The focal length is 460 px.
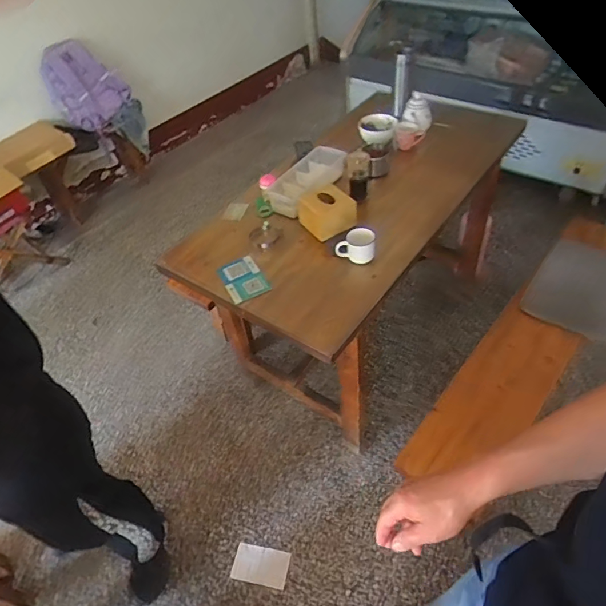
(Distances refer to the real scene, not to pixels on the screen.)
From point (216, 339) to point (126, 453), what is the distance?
56.2cm

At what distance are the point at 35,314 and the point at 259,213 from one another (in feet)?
4.547

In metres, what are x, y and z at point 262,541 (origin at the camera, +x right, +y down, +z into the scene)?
(-0.127, 0.741, 1.432)

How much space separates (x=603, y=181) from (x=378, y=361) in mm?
1394

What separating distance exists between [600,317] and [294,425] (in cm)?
103.8

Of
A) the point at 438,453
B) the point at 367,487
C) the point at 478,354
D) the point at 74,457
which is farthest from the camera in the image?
the point at 367,487

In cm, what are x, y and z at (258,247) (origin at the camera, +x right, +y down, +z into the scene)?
(-11.9, -14.8, 122.0)

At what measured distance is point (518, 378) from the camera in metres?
1.263

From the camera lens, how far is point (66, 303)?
2.188 meters

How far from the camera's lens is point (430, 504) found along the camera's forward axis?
1.709ft

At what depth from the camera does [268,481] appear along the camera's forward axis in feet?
5.115

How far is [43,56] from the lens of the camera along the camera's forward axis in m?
2.258

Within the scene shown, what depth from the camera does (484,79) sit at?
2303mm

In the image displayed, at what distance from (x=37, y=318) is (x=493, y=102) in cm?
249.6

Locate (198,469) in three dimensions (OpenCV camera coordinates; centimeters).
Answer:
(-36.5, 58.1, 160.8)

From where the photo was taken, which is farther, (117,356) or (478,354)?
(117,356)

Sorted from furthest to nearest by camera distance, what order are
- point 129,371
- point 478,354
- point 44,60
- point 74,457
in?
1. point 44,60
2. point 129,371
3. point 478,354
4. point 74,457

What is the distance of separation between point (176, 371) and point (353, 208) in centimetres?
107.5

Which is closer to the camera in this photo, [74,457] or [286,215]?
[74,457]

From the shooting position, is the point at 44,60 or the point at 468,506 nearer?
the point at 468,506

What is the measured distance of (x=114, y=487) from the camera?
1.127m

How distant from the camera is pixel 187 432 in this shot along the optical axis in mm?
1698

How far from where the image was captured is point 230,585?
1349 millimetres
